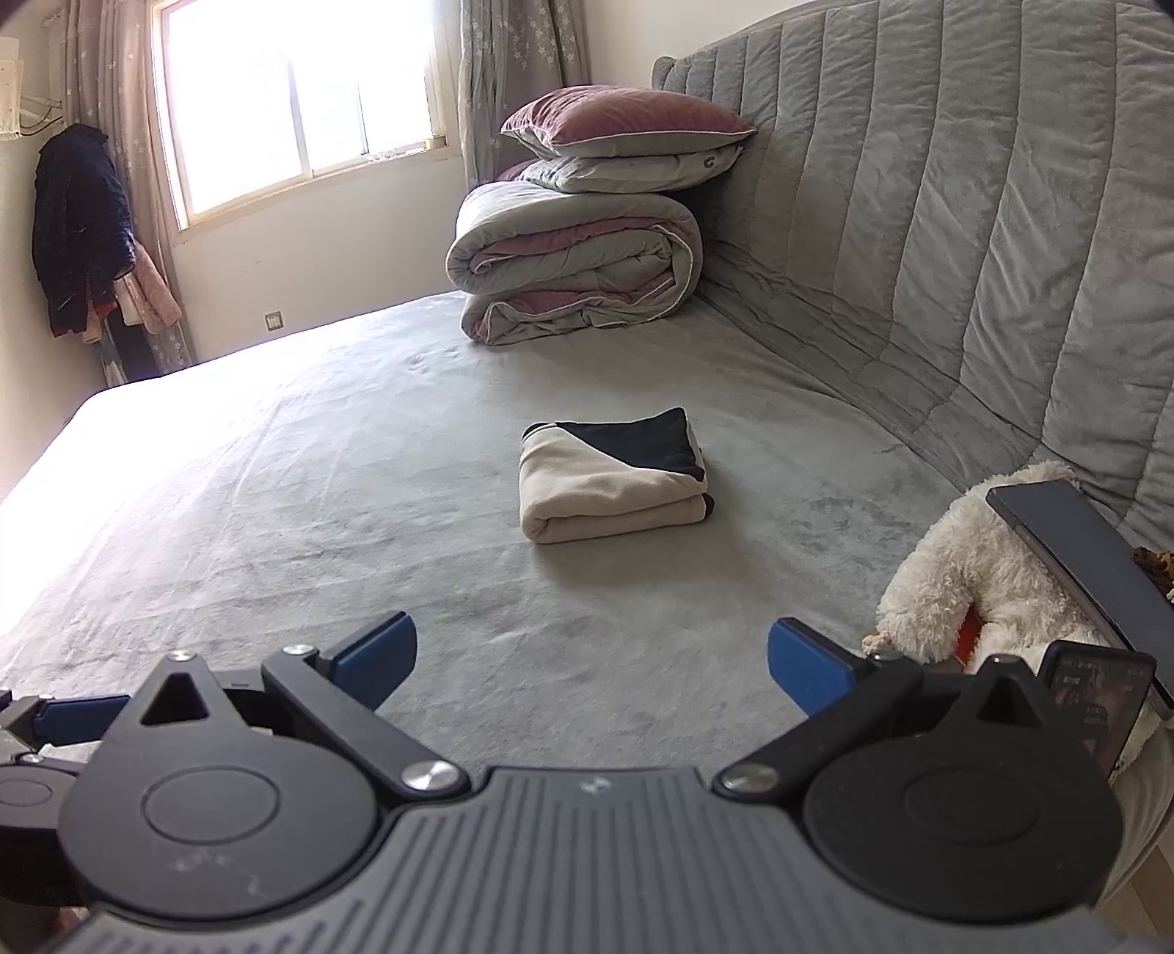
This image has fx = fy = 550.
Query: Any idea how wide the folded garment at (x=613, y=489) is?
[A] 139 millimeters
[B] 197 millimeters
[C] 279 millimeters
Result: B
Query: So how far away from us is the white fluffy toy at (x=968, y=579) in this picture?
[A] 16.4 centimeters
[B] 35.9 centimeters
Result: B
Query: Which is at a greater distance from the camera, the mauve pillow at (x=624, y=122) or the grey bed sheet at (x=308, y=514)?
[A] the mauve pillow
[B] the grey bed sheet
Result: A
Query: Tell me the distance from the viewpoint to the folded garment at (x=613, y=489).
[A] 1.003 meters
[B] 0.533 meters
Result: B
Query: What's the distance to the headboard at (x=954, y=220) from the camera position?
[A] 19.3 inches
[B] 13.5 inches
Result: A
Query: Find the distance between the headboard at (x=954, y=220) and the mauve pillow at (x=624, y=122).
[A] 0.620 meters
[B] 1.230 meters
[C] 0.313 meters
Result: A
